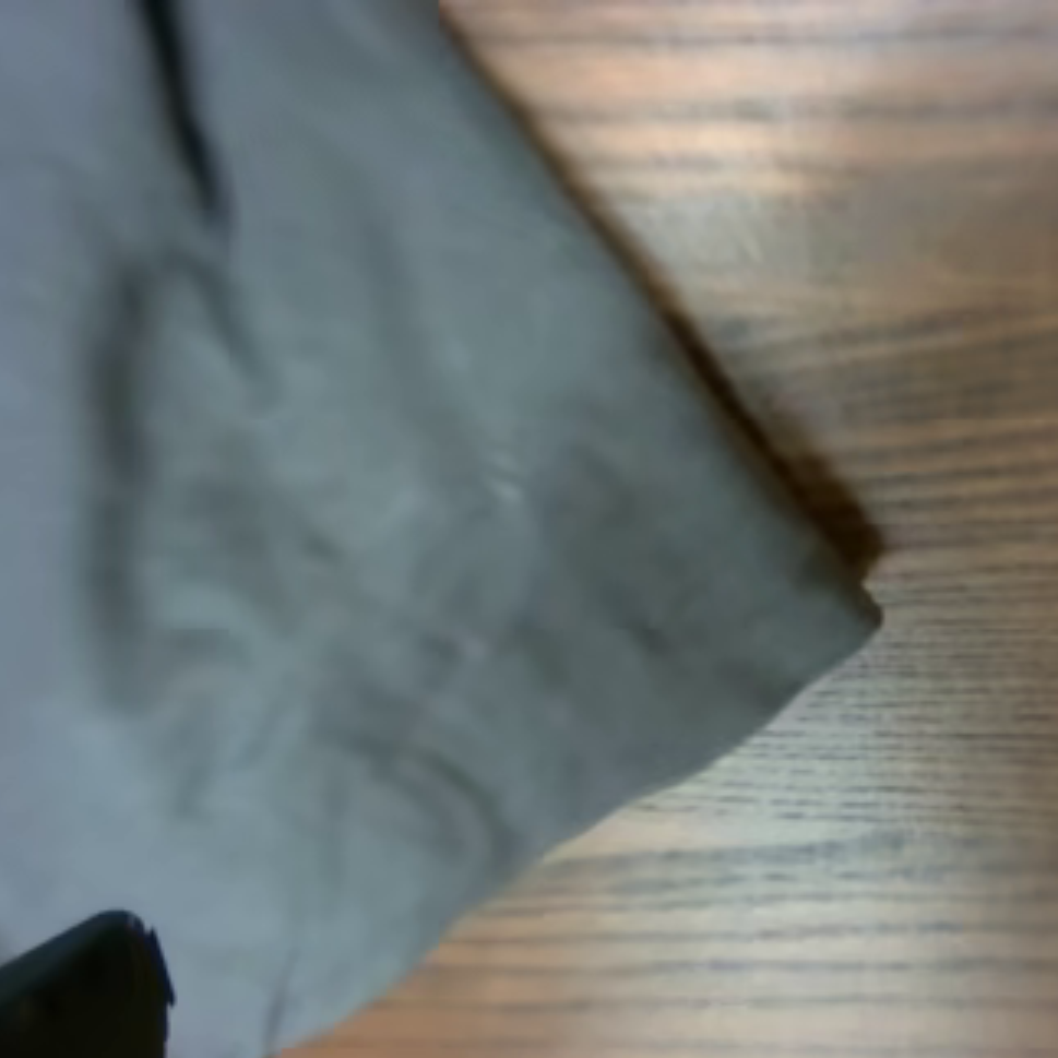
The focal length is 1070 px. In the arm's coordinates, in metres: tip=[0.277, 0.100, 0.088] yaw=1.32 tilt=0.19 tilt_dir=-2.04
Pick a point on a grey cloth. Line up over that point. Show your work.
Grey cloth: pixel (207, 551)
Going straight down, the gripper lands at: (741, 588)
Gap right in the image ≈ -0.099 m
Gap up in the image ≈ -0.002 m
Image right, in the arm's axes = (cos(yaw), sin(yaw)) = (cos(1.32), sin(1.32)) = (0.248, 0.969)
Image up, in the arm's axes = (-sin(yaw), cos(yaw)) = (-0.969, 0.248)
Move = gap right · image right + gap up · image up = -0.099 · (0.248, 0.969) + (-0.002) · (-0.969, 0.248) = (-0.023, -0.096) m
Target = tip + move = (0.277, 0.100) + (-0.023, -0.096) = (0.254, 0.004) m
Length of the move = √((-0.023)² + (-0.096)²) = 0.099 m
Lined up before moving (within 0.02 m)? 0.099 ≥ 0.02, so no
